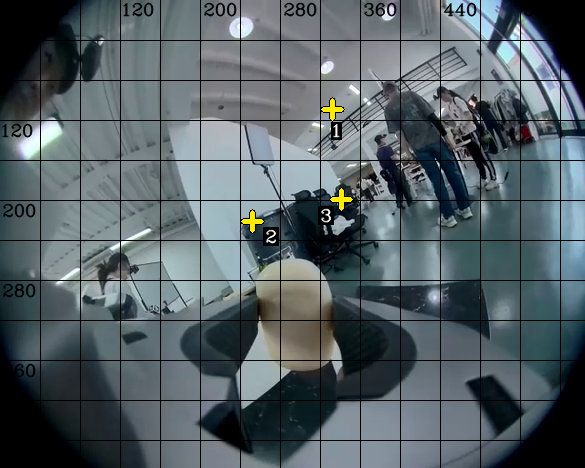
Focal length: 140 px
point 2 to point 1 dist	662cm.
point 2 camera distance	157cm.
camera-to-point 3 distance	394cm.
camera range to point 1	486cm.
